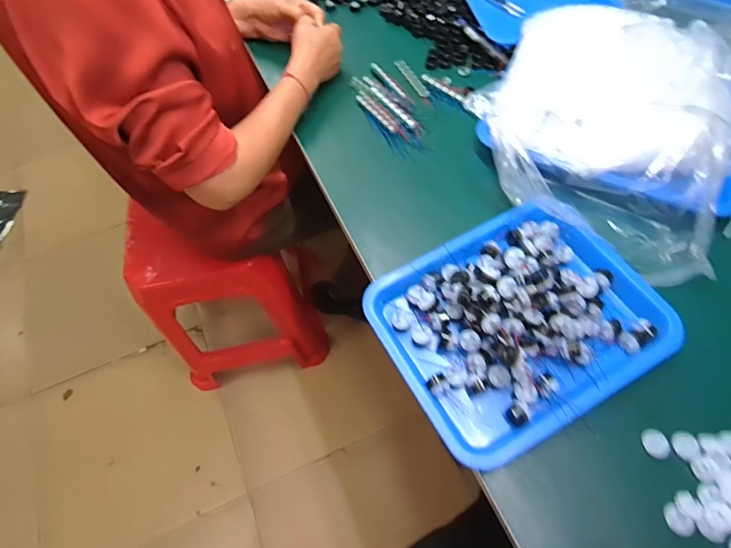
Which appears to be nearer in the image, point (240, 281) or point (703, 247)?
point (703, 247)

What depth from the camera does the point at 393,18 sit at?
807 mm

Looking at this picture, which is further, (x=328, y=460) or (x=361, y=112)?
(x=328, y=460)

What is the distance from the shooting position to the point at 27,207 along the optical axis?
5.497 feet

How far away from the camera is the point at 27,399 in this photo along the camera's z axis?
1.28m

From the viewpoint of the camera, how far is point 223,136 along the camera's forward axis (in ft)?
1.85

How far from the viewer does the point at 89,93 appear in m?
0.47

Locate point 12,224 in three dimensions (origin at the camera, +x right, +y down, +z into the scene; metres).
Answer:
(-1.339, -0.186, 1.672)

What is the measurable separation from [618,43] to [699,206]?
0.765 ft

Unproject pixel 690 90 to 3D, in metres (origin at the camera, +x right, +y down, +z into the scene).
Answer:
(0.395, -0.222, 0.537)

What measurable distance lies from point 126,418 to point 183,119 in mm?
1231

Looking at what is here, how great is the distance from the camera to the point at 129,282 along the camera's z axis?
905 mm

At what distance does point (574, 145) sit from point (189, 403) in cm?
114.4

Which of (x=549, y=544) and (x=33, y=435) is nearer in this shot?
(x=549, y=544)

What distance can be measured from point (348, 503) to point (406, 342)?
777 millimetres

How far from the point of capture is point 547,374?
0.46m

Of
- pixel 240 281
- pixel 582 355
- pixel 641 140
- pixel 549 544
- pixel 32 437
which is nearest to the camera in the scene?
pixel 549 544

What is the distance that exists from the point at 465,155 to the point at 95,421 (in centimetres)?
137.8

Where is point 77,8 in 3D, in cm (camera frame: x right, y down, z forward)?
(-28.0, -25.8, 43.0)

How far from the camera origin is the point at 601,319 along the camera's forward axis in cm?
48.1

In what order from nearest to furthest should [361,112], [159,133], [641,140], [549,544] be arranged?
[549,544]
[159,133]
[641,140]
[361,112]

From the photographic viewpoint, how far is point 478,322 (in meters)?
0.46

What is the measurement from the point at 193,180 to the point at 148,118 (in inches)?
3.34
